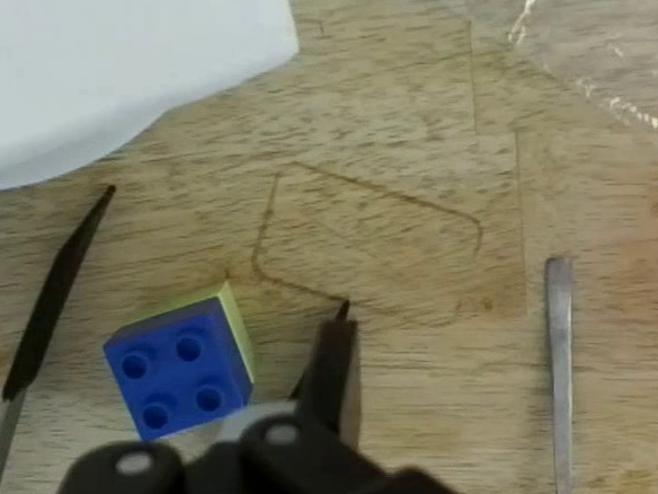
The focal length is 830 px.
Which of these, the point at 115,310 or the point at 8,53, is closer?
the point at 8,53

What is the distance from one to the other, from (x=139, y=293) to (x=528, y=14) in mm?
156

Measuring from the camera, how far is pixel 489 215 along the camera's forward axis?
0.895ft

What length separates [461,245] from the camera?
275mm

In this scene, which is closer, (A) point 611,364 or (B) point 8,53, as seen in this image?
(B) point 8,53

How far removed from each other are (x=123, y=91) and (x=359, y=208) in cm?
12.2

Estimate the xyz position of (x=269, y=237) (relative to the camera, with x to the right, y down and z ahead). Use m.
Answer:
(-0.019, -0.003, 0.275)

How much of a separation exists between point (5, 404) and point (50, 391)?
0.02 metres

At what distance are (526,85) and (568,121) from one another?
19 millimetres

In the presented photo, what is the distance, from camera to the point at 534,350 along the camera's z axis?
0.28 meters

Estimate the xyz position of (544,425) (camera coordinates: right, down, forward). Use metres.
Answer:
(0.076, 0.063, 0.285)

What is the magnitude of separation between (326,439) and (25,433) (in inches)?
7.96

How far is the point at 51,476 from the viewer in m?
0.29

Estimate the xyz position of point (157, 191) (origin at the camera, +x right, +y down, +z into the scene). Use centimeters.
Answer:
(-5.4, -1.8, 27.3)

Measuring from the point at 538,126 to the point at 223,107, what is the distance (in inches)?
4.02

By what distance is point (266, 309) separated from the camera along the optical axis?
0.916 ft

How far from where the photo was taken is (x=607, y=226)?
273 millimetres

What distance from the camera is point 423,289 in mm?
277

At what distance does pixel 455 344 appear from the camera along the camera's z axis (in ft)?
0.92

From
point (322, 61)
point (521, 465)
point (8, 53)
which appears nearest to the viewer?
point (8, 53)

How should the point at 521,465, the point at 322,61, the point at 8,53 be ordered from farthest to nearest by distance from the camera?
the point at 521,465 → the point at 322,61 → the point at 8,53

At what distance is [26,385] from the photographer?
279 mm

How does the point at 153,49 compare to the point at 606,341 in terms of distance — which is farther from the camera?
the point at 606,341
